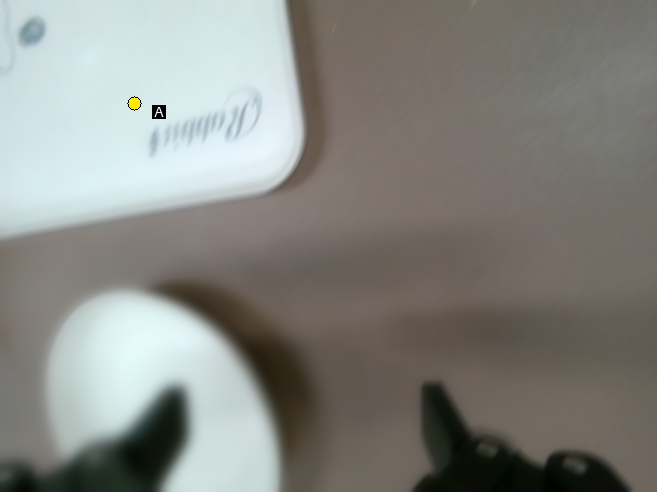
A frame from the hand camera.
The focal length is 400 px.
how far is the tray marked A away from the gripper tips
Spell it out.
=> Two hundred ten millimetres.
